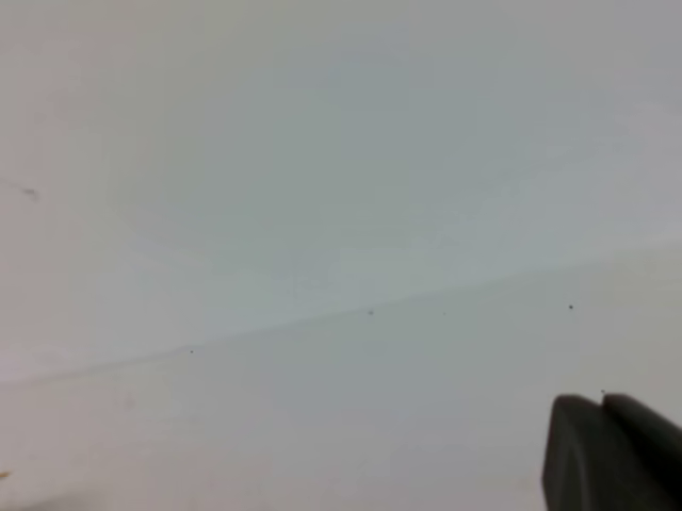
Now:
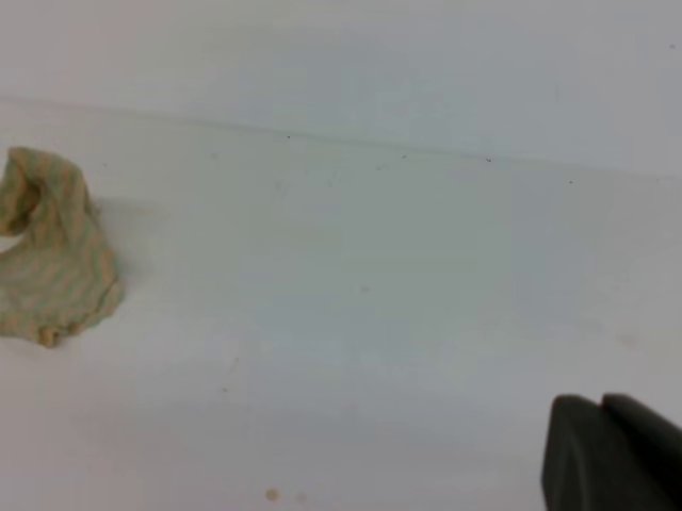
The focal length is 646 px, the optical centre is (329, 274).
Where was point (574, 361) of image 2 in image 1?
out of view
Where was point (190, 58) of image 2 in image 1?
[102, 376]
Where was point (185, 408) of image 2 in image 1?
out of view
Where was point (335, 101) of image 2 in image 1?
[241, 368]
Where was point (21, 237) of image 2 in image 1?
out of view
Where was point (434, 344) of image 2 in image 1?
out of view
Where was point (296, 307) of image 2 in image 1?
out of view
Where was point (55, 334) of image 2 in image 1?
out of view
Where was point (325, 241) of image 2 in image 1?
out of view
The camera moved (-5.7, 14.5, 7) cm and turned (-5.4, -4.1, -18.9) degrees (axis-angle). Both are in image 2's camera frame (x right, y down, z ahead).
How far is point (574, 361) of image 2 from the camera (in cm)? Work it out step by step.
Same point in image 1: out of view, so can't triangulate
Depth ≈ 34.7 cm
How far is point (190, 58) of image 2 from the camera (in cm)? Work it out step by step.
Same point in image 1: (102, 376)
Lens distortion: small
With the camera's turn undone = (102, 376) rotated by (5.4, 4.1, 18.9) degrees = (143, 245)
Disparity in y = 245 − 58 = 187 px
Pixels from centre = 245 − 274 = -29 px
Depth = (focal length × move down − pixels from centre × move ahead) / disparity = (646 × 14.5 − (-29) × 7) / 187 = (9367 − (-203)) / 187 = 9570 / 187 = 51.2 cm
